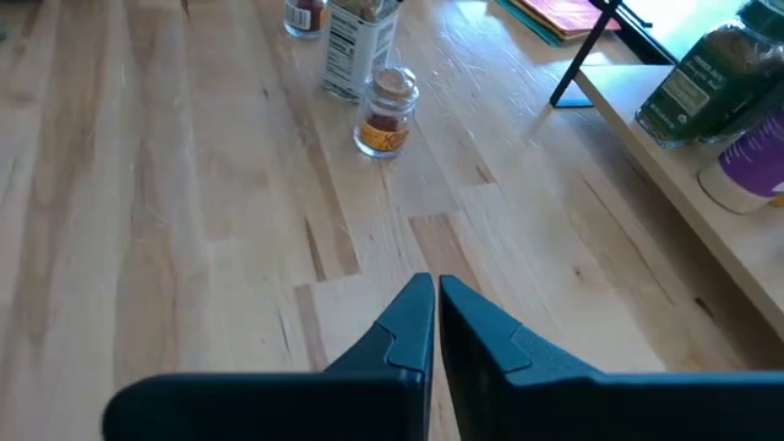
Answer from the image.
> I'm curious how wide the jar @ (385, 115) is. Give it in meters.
0.04
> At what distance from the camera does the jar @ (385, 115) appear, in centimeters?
28
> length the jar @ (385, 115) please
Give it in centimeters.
7
